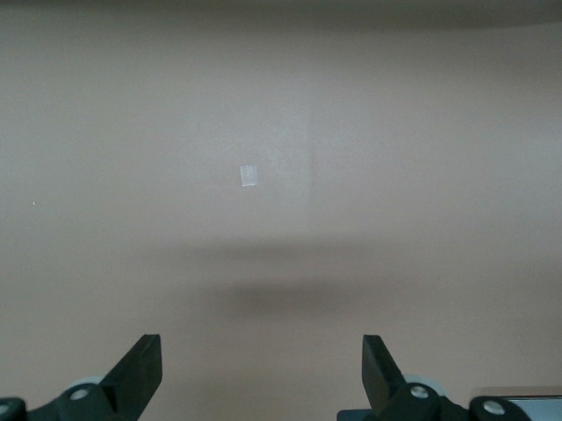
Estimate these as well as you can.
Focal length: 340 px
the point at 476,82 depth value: 51 cm
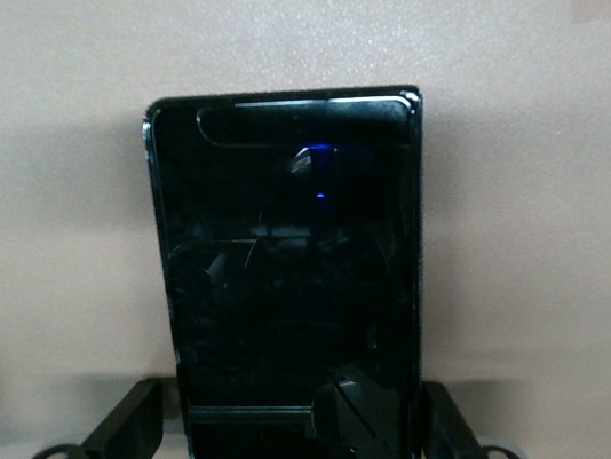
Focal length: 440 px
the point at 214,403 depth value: 13 cm
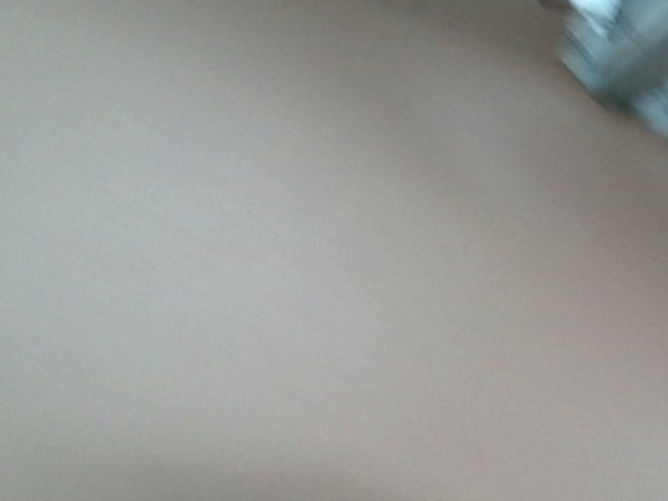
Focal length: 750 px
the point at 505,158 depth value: 39 cm
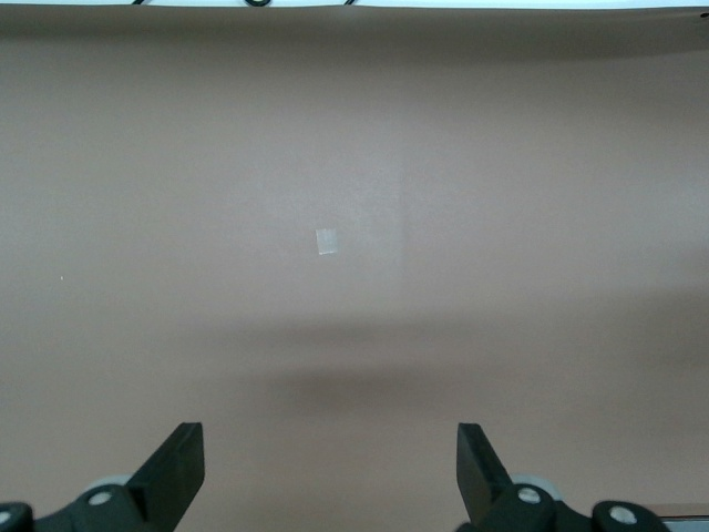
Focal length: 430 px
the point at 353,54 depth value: 51 cm
